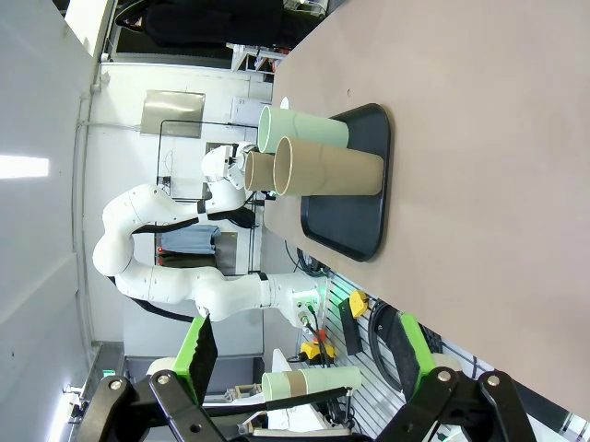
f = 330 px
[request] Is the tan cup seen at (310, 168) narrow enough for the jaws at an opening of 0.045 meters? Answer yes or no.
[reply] No
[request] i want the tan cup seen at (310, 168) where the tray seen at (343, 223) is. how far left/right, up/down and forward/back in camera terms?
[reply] Right: 0.070 meters, down: 0.071 meters, forward: 0.184 meters
